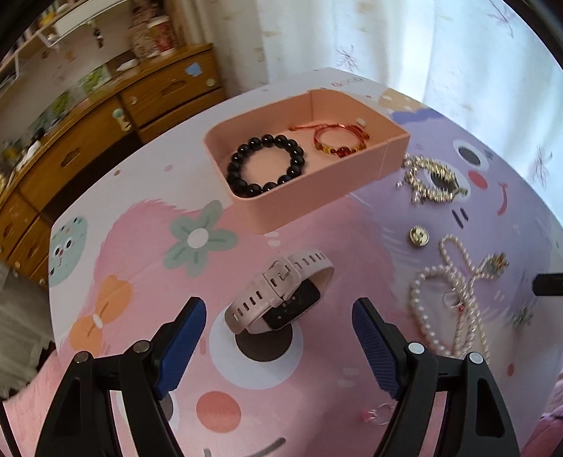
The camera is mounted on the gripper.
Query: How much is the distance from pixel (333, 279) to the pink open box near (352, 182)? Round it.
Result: ~9 cm
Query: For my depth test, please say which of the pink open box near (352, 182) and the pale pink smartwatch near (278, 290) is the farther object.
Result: The pink open box
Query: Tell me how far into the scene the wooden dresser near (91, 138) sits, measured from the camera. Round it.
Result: ~50 cm
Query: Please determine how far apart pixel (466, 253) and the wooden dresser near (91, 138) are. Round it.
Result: ~90 cm
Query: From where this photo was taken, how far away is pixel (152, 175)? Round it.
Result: ~26 cm
